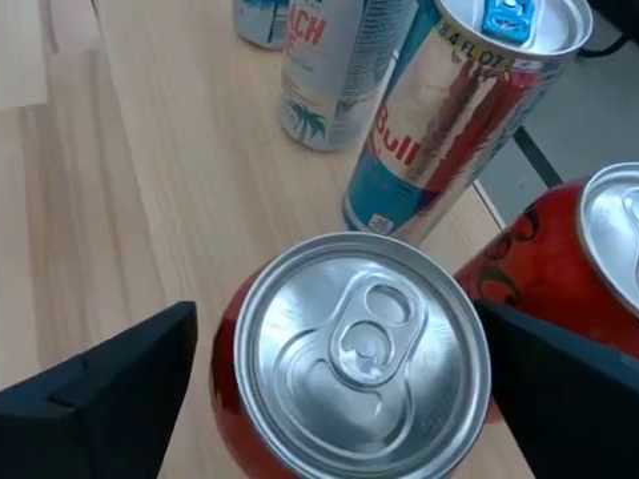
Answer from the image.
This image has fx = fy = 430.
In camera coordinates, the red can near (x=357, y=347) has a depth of 9 cm.
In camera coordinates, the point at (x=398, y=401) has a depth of 9 cm.
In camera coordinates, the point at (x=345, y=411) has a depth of 8 cm.
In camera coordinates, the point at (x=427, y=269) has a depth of 10 cm.
